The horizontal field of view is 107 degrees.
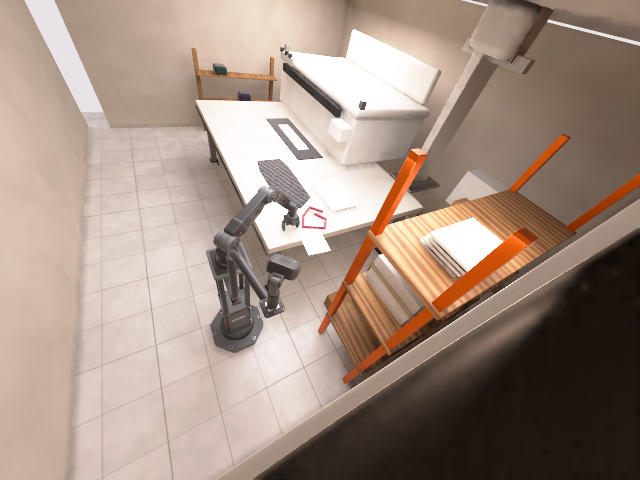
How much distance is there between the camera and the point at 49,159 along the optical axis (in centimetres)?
194.6

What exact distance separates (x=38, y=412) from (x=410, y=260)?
1.93 metres

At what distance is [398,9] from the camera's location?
9.650 ft

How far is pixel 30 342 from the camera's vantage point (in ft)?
4.05

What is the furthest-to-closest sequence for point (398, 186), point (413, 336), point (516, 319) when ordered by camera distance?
point (413, 336) → point (398, 186) → point (516, 319)

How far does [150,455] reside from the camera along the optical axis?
134.5 cm

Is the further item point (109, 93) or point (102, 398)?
point (109, 93)

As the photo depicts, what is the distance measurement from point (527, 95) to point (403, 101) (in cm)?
105.3

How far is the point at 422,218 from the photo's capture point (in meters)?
1.24

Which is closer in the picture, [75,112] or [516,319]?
[516,319]

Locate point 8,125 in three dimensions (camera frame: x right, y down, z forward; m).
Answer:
(-2.032, -0.747, 1.548)

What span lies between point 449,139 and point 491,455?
2.58 meters

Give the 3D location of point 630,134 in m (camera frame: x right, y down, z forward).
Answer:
(2.224, -0.756, 1.699)

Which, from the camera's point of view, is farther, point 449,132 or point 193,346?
point 449,132

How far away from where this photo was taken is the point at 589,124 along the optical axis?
72.87 inches

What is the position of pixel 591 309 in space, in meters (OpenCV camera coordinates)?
(0.292, 0.075, 0.255)

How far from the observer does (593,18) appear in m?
1.27

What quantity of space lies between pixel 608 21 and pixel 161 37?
4.05 m

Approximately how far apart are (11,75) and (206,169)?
63.39 inches

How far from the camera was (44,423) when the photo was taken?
117.9 cm

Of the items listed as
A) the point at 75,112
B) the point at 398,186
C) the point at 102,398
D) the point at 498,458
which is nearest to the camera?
the point at 498,458

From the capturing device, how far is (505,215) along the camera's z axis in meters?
1.44

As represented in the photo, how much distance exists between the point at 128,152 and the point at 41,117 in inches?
40.70
